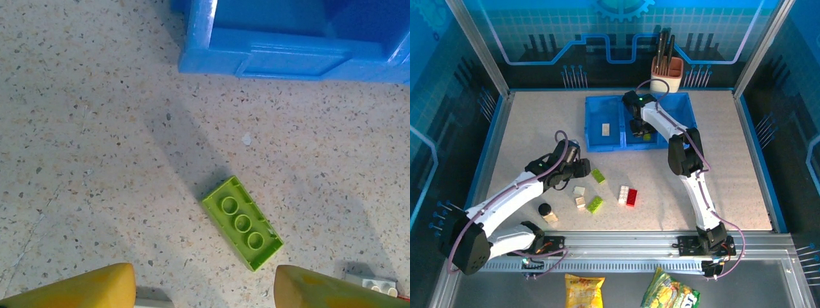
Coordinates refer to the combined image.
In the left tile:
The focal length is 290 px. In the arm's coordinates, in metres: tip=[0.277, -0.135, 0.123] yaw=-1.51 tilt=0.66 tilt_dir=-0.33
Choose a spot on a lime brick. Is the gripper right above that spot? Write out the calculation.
Lime brick: pixel (242, 223)
Going straight down, the gripper lands at: (159, 243)
Gap right in the image ≈ 0.059 m
Gap up in the image ≈ 0.014 m
Image right, in the arm's axes = (cos(yaw), sin(yaw)) = (cos(-1.51), sin(-1.51)) = (0.061, -0.998)
Image up, in the arm's axes = (-sin(yaw), cos(yaw)) = (0.998, 0.061)
Move = gap right × image right + gap up × image up = 0.059 × (0.061, -0.998) + 0.014 × (0.998, 0.061) = (0.018, -0.058) m
New position = tip + move = (0.277, -0.135) + (0.018, -0.058) = (0.295, -0.193) m
Distance to move = √(0.018² + (-0.058)²) = 0.061 m
Lined up (within 0.02 m)? 0.061 ≥ 0.02, so no
